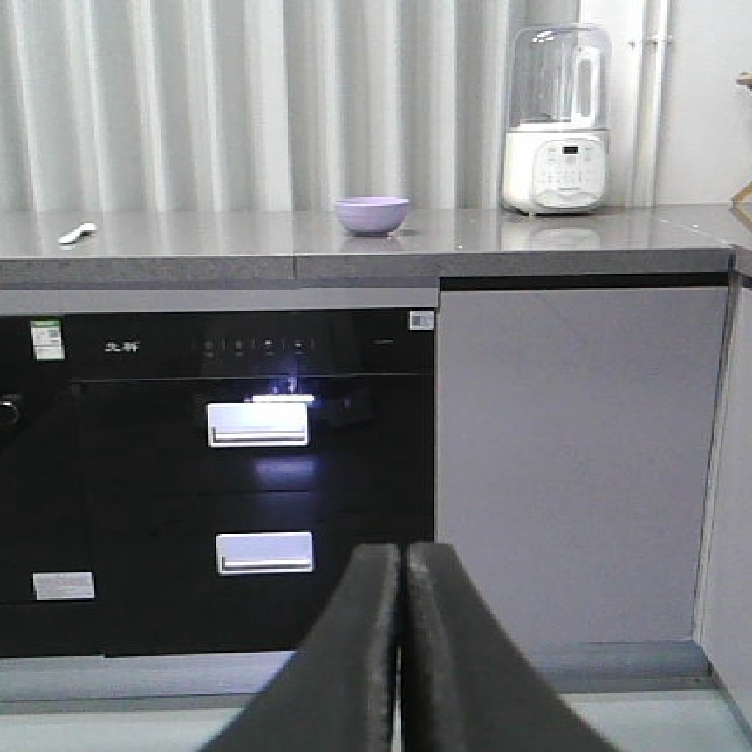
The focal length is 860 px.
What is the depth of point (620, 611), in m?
1.56
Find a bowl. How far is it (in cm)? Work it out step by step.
Position in the image: (369, 217)
Endpoints: (337, 215), (405, 215)
Size in the image = 405 - 337 = 68 px
True size ≈ 11.6 cm
Depth = focal length × true size / size in the image = 860 × 11.6 / 68 = 146.7 cm
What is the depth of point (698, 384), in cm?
141.4
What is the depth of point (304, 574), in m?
1.51
